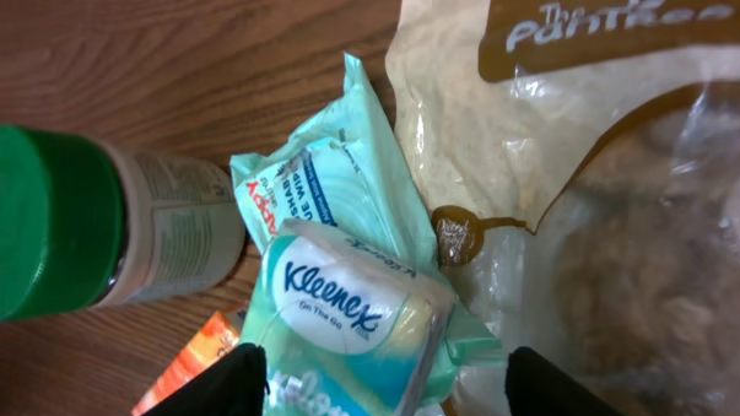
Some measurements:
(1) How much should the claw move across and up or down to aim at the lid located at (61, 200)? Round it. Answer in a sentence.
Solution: Lining up the fingers on the lid located at (61, 200) means moving them 10 centimeters left and 3 centimeters up.
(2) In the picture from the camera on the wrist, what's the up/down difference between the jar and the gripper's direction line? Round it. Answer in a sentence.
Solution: From the hand camera's perspective, the jar is offset from the gripper centerline by 1 centimeter up.
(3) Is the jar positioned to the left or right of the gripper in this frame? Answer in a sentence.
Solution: With the gripper as reference, the jar sits to the left.
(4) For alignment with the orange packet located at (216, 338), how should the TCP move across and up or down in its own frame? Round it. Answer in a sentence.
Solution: The sideways and vertical offset from the gripper's axis to the orange packet located at (216, 338) is 7 centimeters left and 4 centimeters down.
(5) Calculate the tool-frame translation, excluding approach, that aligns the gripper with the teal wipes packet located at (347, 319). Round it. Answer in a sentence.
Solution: The lateral and vertical move bringing the gripper in line with the teal wipes packet located at (347, 319) is 1 centimeter left and 1 centimeter up.
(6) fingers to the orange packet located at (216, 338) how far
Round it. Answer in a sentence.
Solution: Right now, the orange packet located at (216, 338) is 10 centimeters from the gripper tips.
